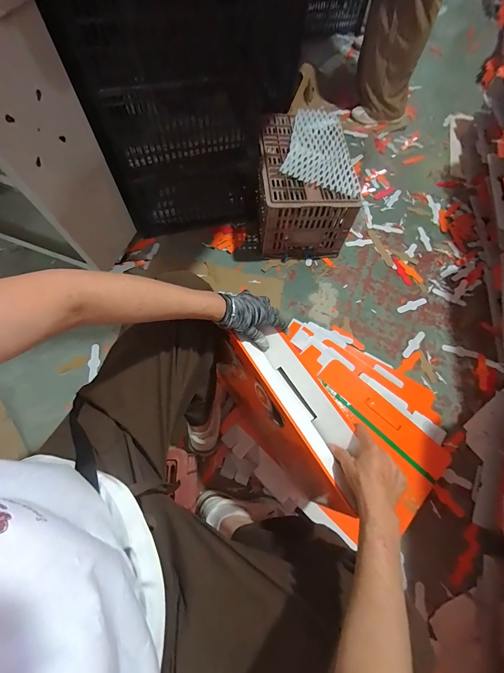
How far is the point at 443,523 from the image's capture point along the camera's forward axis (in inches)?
29.98

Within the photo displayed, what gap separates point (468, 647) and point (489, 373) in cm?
68.8

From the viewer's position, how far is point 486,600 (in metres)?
0.697

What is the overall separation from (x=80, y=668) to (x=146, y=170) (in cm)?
99.6

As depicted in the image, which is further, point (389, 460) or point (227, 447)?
point (227, 447)

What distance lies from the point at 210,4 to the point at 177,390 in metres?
0.827

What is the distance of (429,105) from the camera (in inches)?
55.41

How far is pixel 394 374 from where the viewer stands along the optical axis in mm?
877

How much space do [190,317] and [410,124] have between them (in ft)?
5.168

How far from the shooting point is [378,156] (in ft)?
4.183

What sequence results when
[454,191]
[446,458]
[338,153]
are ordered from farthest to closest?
[454,191]
[338,153]
[446,458]

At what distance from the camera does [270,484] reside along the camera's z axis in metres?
0.735

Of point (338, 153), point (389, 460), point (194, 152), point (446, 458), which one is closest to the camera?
point (389, 460)

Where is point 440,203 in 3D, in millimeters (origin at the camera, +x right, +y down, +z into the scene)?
(774, -547, 1169)

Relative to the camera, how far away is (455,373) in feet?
2.969

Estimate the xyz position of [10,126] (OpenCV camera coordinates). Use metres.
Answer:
(-0.435, -0.379, 0.514)

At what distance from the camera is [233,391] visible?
82.8 centimetres

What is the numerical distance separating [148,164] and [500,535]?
133.5 centimetres

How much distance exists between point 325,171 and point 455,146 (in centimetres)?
87.2

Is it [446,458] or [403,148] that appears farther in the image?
[403,148]

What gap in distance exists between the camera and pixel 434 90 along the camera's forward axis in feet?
4.702

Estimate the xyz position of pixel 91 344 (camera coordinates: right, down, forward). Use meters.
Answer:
(-0.503, 0.024, 0.890)

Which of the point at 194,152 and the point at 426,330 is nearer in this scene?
the point at 194,152
